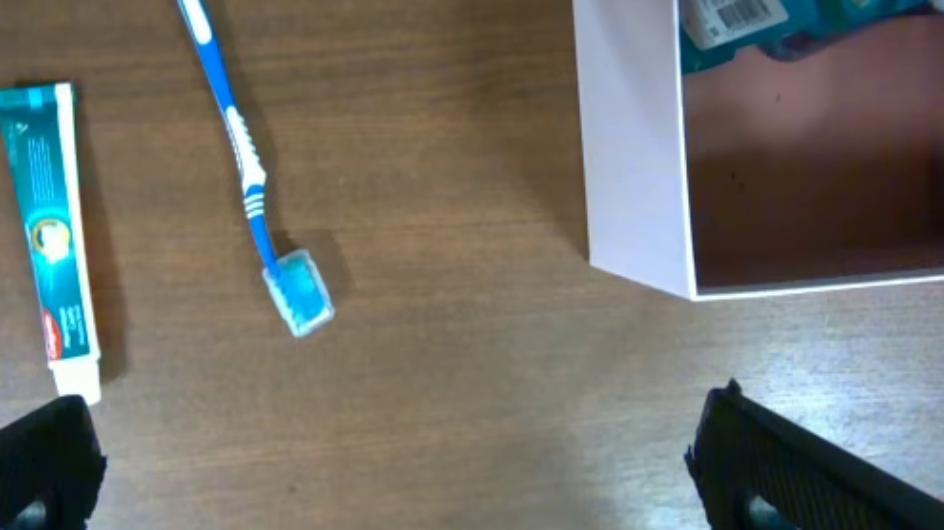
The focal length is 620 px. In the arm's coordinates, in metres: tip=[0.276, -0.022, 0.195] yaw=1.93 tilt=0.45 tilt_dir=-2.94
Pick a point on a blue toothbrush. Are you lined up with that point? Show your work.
Blue toothbrush: at (292, 275)
Going straight down, the gripper lands at: (365, 269)
Gap right in the image ≈ -0.034 m
Gap up in the image ≈ -0.002 m
Image right, in the arm's axes = (cos(yaw), sin(yaw)) = (cos(1.93), sin(1.93)) = (-0.352, 0.936)
Image up, in the arm's axes = (-sin(yaw), cos(yaw)) = (-0.936, -0.352)
Move = gap right * image right + gap up * image up = -0.034 * (-0.352, 0.936) + (-0.002) * (-0.936, -0.352) = (0.014, -0.031) m
Target = tip + move = (0.276, -0.022) + (0.014, -0.031) = (0.290, -0.053) m
Length of the move = sqrt(0.014^2 + (-0.031)^2) = 0.034 m
Lined up (within 0.02 m)? 0.034 >= 0.02, so no
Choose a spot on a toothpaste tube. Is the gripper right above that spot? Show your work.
Toothpaste tube: at (33, 109)
Going straight down, the gripper lands at: (365, 269)
Gap right in the image ≈ -0.150 m
Gap up in the image ≈ 0.071 m
Image right, in the arm's axes = (cos(yaw), sin(yaw)) = (cos(1.93), sin(1.93)) = (-0.352, 0.936)
Image up, in the arm's axes = (-sin(yaw), cos(yaw)) = (-0.936, -0.352)
Move = gap right * image right + gap up * image up = -0.150 * (-0.352, 0.936) + 0.071 * (-0.936, -0.352) = (-0.014, -0.165) m
Target = tip + move = (0.276, -0.022) + (-0.014, -0.165) = (0.262, -0.187) m
Length of the move = sqrt((-0.014)^2 + (-0.165)^2) = 0.166 m
Lined up (within 0.02 m)? 0.166 >= 0.02, so no
